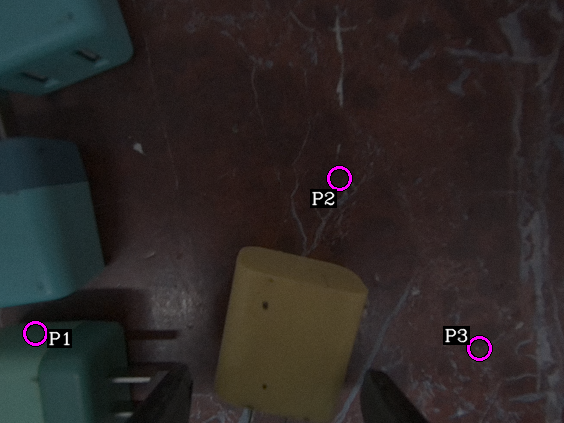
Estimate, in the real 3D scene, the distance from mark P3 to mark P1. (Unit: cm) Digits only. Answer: 17
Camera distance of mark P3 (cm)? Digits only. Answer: 12
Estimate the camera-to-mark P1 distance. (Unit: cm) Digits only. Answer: 10
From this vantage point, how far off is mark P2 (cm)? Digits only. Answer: 11
